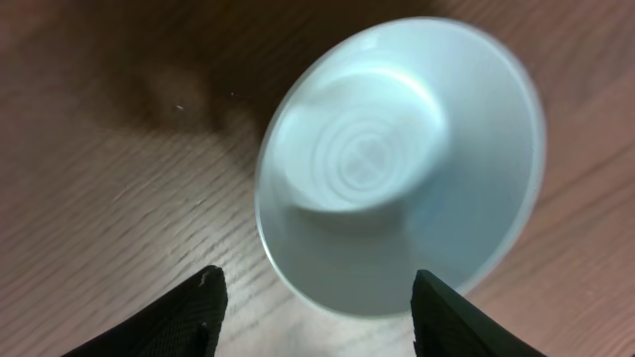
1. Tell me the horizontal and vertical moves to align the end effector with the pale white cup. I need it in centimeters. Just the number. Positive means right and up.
+4.4, +1.2
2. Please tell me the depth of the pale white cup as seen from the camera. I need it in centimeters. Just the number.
16.4
